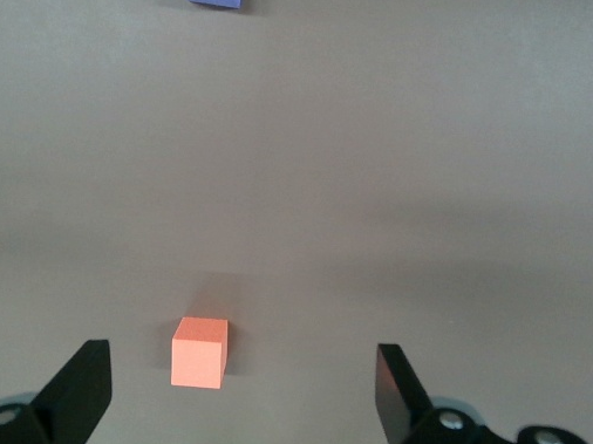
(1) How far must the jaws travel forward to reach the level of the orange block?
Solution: approx. 36.3 cm
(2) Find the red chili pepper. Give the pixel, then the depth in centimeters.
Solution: This photo doesn't show any red chili pepper.
